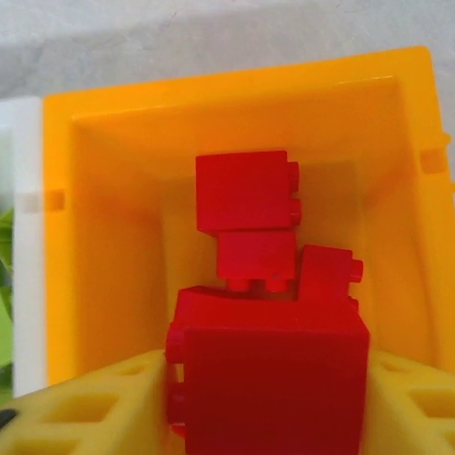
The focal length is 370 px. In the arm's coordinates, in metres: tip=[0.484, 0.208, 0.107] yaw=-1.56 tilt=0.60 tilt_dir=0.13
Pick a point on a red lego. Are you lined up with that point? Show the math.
Red lego: pixel (276, 384)
Going straight down, the gripper lands at: (262, 369)
Offset right in the picture ~ 0.004 m
Offset up in the picture ~ 0.002 m
Picture right, in the arm's axes = (cos(yaw), sin(yaw)) = (cos(-1.56), sin(-1.56)) = (0.011, -1.000)
Picture up, in the arm's axes = (-sin(yaw), cos(yaw)) = (1.000, 0.011)
Move = offset right * picture right + offset up * picture up = 0.004 * (0.011, -1.000) + 0.002 * (1.000, 0.011) = (0.002, -0.004) m
Target = tip + move = (0.484, 0.208) + (0.002, -0.004) = (0.486, 0.204) m
Distance to move = sqrt(0.002**2 + (-0.004)**2) = 0.004 m
Lined up (within 0.02 m)? 0.004 < 0.02, so yes
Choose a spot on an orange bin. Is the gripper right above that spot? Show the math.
Orange bin: pixel (110, 238)
Going straight down, the gripper lands at: (262, 369)
Offset right in the picture ~ -0.057 m
Offset up in the picture ~ 0.039 m
Picture right, in the arm's axes = (cos(yaw), sin(yaw)) = (cos(-1.56), sin(-1.56)) = (0.011, -1.000)
Picture up, in the arm's axes = (-sin(yaw), cos(yaw)) = (1.000, 0.011)
Move = offset right * picture right + offset up * picture up = -0.057 * (0.011, -1.000) + 0.039 * (1.000, 0.011) = (0.038, 0.057) m
Target = tip + move = (0.484, 0.208) + (0.038, 0.057) = (0.522, 0.265) m
Distance to move = sqrt(0.038**2 + 0.057**2) = 0.069 m
Lined up (within 0.02 m)? 0.069 >= 0.02, so no
